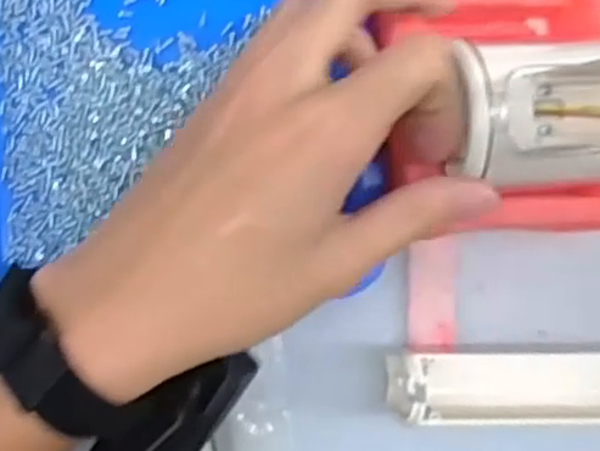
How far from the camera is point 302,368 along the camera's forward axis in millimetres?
335

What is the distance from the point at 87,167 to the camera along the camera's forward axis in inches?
12.41

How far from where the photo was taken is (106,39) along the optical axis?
321 mm

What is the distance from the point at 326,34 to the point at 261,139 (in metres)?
0.042

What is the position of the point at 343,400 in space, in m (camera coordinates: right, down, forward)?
(0.014, 0.071, 0.335)

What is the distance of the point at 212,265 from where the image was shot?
0.232 m

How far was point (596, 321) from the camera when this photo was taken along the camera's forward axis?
35.9cm

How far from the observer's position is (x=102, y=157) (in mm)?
315

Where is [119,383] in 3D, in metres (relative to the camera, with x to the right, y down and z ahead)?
(-0.056, 0.048, 0.233)

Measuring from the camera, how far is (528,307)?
35.1 centimetres

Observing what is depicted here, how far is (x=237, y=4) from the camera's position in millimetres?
332

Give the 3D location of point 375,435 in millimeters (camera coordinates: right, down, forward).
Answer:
(26, 84, 335)

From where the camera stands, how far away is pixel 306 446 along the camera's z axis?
33.3cm
